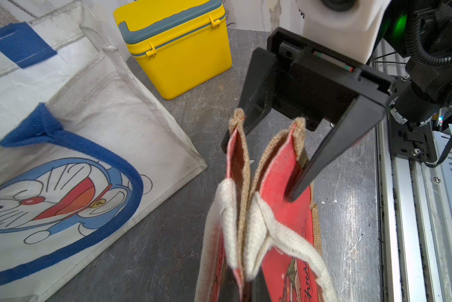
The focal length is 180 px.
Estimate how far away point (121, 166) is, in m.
0.205
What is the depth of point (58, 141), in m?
0.151
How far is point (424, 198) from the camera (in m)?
0.279
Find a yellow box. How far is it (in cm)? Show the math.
Position in the image: (172, 26)
Edge pixels: (135, 57), (225, 16)
Span in pixels = √((225 − 135)² + (57 − 16)²) = 99 px
Actual span ≈ 19.1 cm
Distance from the camera = focal length × actual span / span in pixels = 180 × 19.1 / 99 = 34.7 cm
